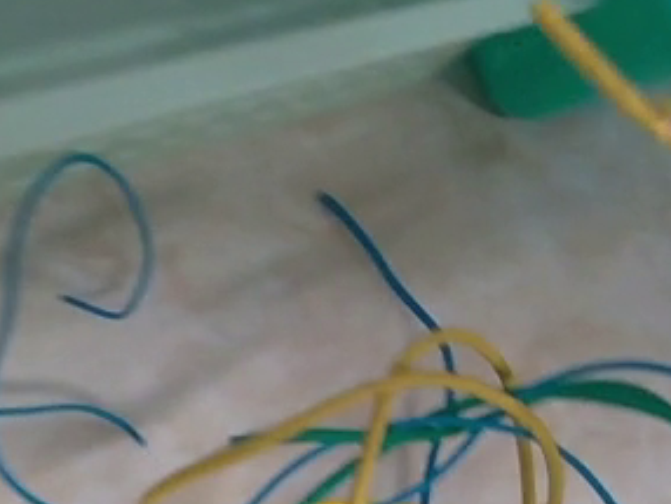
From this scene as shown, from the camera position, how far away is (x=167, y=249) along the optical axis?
263mm

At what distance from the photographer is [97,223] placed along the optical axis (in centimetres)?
25.5

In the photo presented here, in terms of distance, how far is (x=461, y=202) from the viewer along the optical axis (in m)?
0.321

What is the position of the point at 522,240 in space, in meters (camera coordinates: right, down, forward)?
(0.064, -0.004, 0.330)

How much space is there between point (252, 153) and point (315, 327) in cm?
5.7

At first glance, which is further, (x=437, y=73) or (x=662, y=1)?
(x=437, y=73)

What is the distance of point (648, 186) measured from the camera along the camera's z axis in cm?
36.9

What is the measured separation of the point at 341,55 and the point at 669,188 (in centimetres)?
21.1

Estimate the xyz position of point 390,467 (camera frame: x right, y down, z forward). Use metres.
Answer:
(0.016, 0.065, 0.277)

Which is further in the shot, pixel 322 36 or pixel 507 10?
pixel 507 10

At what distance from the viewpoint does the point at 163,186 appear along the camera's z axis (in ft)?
0.881

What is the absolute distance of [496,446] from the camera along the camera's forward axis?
298mm

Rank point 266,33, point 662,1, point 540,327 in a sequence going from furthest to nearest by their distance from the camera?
1. point 540,327
2. point 266,33
3. point 662,1

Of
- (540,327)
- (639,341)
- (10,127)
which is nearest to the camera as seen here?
(10,127)

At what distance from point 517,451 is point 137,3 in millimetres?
184

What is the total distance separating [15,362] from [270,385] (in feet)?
0.242

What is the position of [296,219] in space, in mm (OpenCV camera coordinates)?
(-12, -10, 287)

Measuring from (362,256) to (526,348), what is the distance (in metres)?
0.067

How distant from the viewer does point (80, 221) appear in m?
0.252

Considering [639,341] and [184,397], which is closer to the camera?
[184,397]

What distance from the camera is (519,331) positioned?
317 mm

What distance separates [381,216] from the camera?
30.4 cm

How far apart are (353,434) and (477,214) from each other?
0.096 meters
